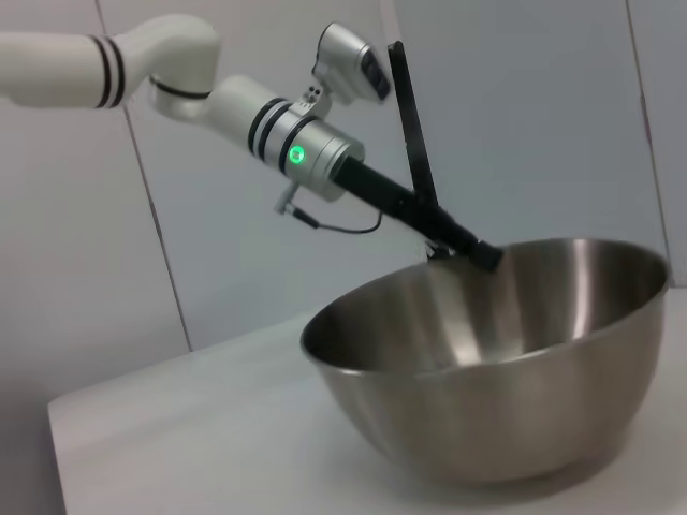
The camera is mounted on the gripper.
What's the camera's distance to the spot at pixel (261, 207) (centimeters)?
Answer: That's 96.6cm.
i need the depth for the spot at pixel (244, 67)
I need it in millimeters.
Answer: Maybe 956mm.
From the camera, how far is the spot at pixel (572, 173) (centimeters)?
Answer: About 77.2cm from the camera.
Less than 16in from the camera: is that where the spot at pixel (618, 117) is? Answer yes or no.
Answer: no
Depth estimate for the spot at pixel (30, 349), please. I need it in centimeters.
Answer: Looks like 80.5cm.
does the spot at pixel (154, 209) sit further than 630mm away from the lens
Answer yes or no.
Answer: yes
